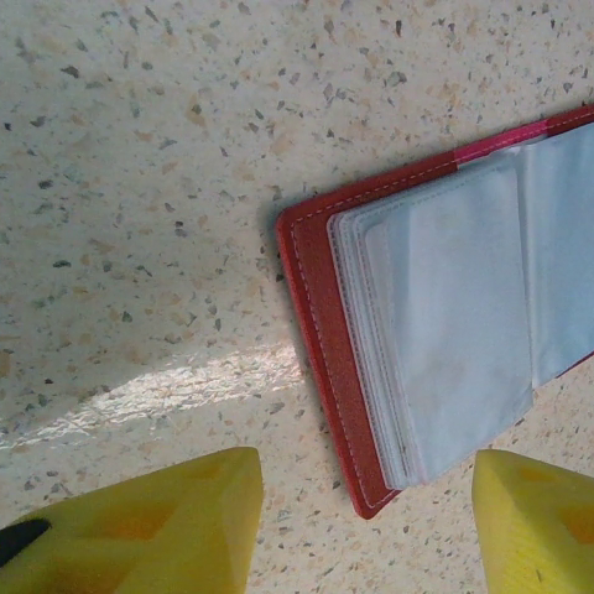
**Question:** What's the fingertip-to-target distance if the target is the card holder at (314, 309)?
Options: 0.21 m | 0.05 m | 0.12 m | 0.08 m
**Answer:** 0.05 m

